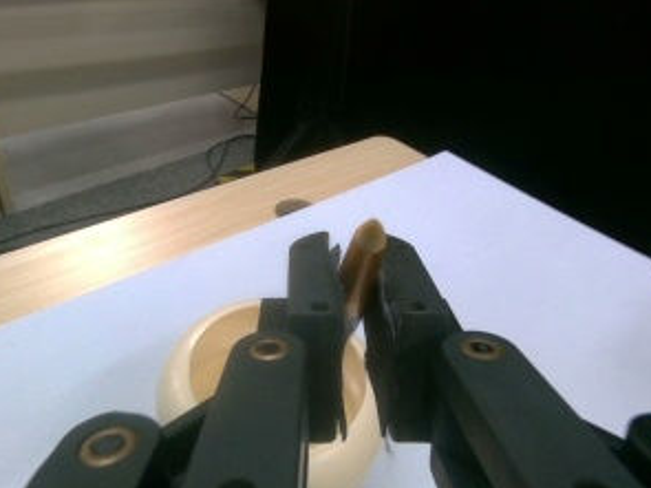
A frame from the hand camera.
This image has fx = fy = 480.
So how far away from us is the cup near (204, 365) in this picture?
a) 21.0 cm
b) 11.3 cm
a
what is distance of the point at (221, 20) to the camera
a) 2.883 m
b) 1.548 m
b
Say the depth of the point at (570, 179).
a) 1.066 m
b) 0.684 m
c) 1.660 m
a
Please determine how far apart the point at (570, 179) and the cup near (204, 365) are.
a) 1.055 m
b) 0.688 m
a
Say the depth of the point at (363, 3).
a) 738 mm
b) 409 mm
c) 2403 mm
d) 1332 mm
d
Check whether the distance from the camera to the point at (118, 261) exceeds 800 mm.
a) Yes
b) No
b
